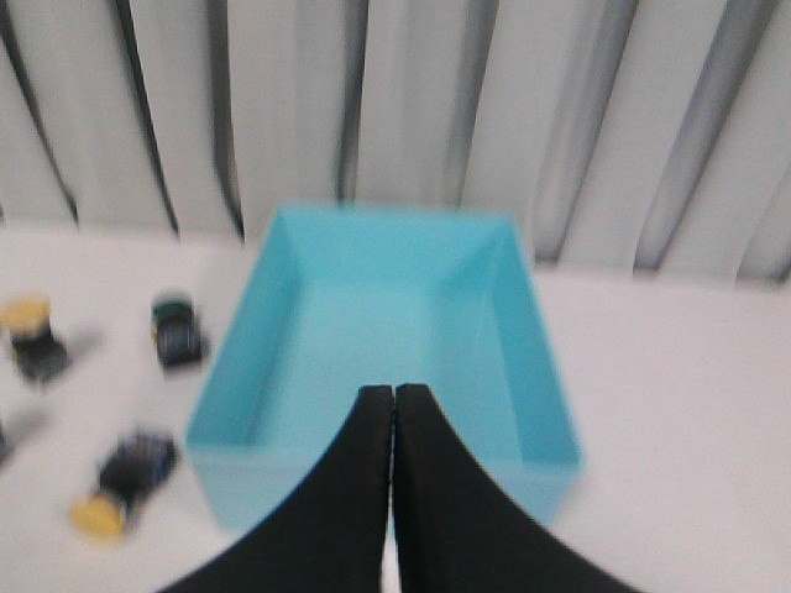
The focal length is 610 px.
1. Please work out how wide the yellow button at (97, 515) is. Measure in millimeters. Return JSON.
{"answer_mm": 33}
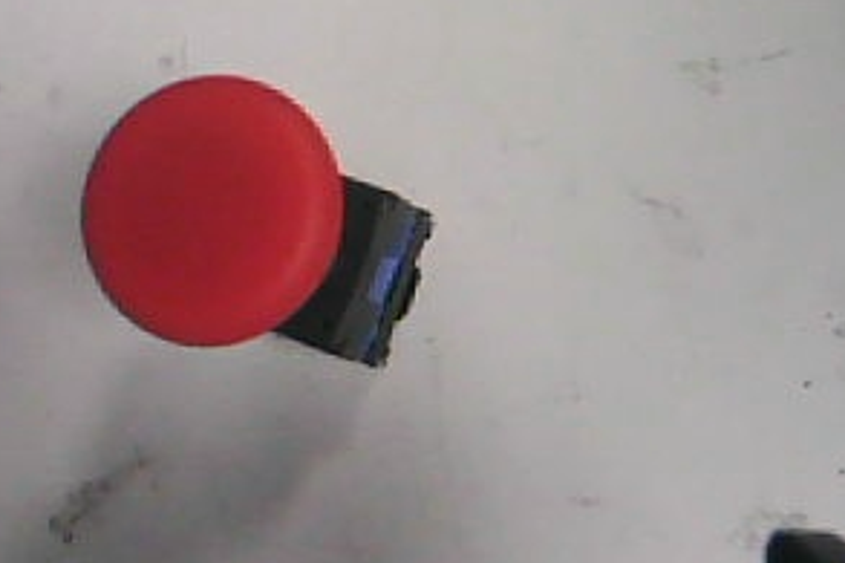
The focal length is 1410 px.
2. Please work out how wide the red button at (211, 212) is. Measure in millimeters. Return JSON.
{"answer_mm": 36}
